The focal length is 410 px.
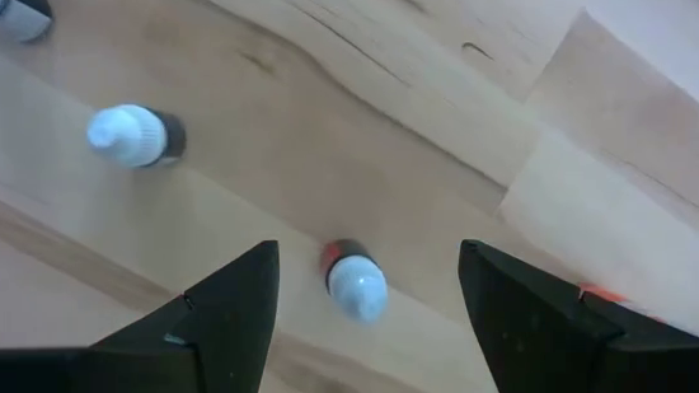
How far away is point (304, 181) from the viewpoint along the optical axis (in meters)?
0.16

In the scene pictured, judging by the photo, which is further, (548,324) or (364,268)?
(364,268)

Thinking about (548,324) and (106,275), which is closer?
(548,324)

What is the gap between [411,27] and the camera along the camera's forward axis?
0.526 feet

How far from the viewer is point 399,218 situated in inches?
6.61

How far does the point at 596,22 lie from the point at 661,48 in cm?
3.3

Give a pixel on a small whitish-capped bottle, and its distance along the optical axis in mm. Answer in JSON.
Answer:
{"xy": [355, 284], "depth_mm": 123}

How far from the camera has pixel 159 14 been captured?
0.479 feet

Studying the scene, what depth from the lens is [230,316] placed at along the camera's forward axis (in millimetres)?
69

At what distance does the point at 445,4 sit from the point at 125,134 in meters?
0.12

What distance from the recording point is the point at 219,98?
0.15 meters

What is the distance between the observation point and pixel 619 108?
17.7cm

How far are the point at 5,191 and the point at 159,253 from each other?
2.26 inches

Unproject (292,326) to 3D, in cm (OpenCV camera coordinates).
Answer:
(-2.3, 5.2, 16.6)

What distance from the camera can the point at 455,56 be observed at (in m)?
0.16

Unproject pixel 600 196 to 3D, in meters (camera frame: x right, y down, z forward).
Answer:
(0.109, 0.000, 0.181)

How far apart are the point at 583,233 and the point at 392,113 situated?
0.10 metres

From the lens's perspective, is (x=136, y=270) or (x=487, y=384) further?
(x=487, y=384)
